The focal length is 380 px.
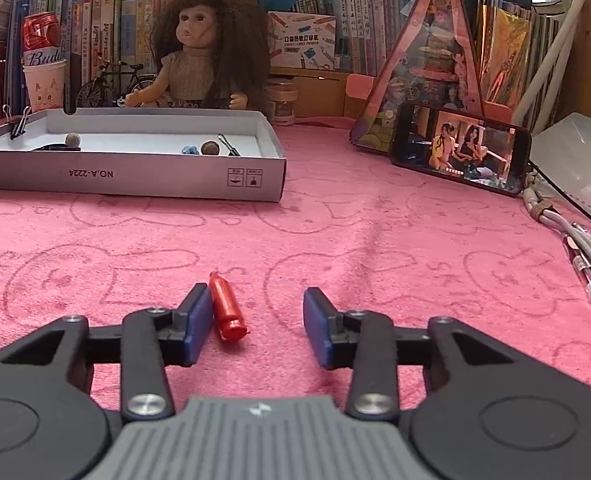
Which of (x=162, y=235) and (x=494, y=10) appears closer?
(x=162, y=235)

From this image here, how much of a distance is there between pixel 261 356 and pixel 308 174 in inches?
10.06

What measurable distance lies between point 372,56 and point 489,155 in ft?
1.103

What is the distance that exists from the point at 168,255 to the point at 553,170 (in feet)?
1.601

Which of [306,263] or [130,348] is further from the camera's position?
[306,263]

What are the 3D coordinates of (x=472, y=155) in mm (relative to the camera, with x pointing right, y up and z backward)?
(206, 93, -409)

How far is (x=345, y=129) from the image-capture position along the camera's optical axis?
623 millimetres

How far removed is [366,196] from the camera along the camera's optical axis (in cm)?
33.8

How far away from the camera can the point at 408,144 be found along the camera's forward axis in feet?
1.441

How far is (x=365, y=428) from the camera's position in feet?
0.179

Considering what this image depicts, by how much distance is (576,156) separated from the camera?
438mm

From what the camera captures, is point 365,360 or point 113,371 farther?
point 113,371

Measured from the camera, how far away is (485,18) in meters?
0.576

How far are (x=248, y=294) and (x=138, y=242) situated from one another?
0.084 metres

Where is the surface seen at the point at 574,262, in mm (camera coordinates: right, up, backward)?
(221, -24, -250)

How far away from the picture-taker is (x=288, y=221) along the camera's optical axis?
10.94 inches

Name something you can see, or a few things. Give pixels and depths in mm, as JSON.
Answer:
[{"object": "pink cloth", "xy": [371, 232], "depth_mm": 274}, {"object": "box", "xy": [121, 177], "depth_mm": 274}]

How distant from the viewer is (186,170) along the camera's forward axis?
28.2 cm
